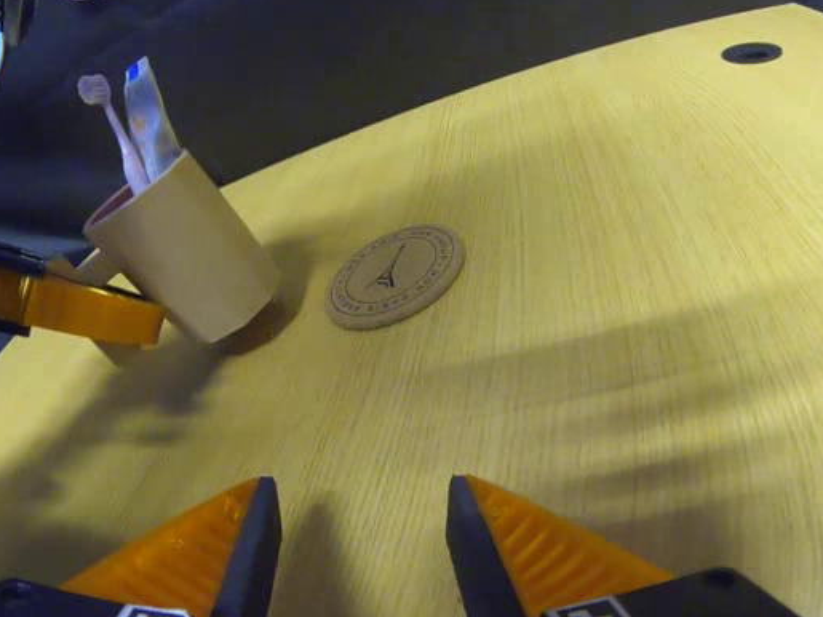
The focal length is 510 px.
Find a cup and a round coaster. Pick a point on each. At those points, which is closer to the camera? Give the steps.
Cup: at (168, 234), depth: about 26.3 cm
Round coaster: at (395, 277), depth: about 30.7 cm
Compare the depths: 26.3 < 30.7
Answer: cup
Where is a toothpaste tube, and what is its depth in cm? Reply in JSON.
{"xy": [154, 138], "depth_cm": 26.1}
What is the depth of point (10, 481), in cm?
33.2
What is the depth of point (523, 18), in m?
0.445
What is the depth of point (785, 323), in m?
0.138
